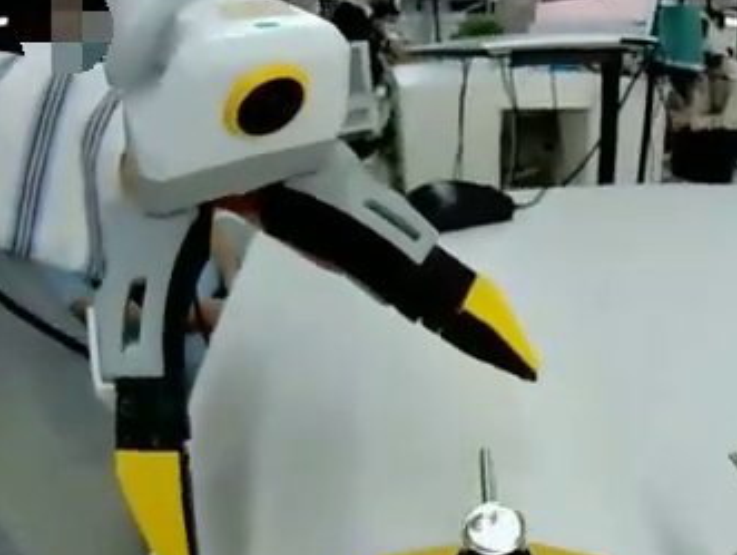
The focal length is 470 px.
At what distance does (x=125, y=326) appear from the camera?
136mm

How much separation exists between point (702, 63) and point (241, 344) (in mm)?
1815

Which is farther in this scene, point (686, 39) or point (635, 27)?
point (686, 39)

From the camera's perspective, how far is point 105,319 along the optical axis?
0.134 m

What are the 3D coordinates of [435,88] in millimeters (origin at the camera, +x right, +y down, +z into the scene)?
(239, -786, 1829)

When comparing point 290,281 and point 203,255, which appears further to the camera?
point 290,281

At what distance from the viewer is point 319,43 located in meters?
0.131

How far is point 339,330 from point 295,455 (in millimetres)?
102

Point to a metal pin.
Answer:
[493, 529]

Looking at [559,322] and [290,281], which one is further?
[290,281]

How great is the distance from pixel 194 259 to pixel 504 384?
16.1 cm

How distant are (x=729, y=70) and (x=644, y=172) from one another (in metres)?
0.724

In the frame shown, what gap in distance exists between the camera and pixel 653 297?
0.904 ft

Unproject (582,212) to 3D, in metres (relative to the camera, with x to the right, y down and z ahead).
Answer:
(0.202, -0.067, 0.419)

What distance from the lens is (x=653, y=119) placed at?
1.664 metres

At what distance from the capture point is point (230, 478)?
203mm

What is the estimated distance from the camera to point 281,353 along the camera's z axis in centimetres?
28.6

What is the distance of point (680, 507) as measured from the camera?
14.1 cm
